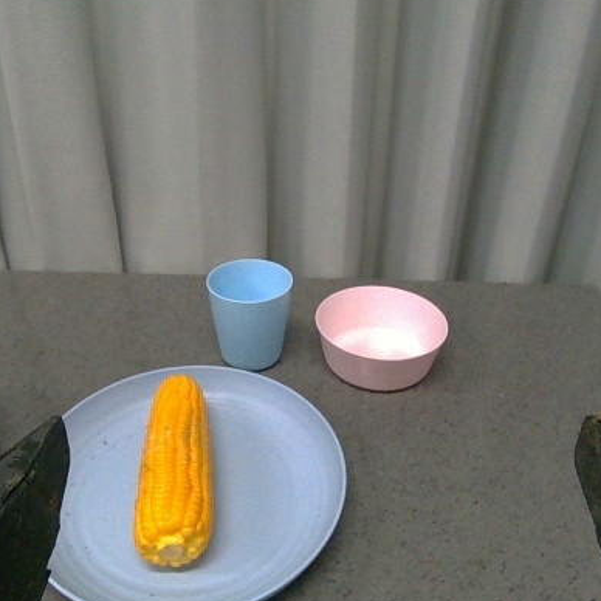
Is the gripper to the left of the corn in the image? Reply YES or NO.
NO
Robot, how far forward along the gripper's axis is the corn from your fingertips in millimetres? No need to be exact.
184
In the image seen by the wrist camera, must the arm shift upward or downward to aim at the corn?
down
